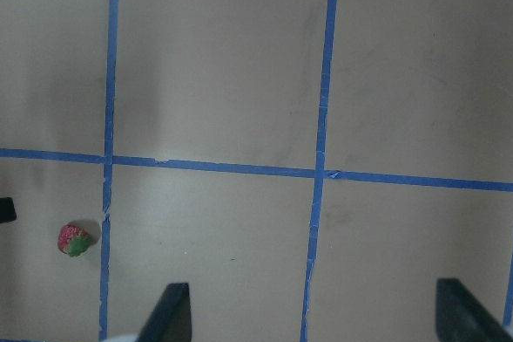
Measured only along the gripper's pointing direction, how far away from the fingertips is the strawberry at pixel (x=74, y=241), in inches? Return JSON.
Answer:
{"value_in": 11.2}
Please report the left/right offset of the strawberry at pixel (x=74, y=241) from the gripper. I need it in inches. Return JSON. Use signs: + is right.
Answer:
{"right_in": -9.7}
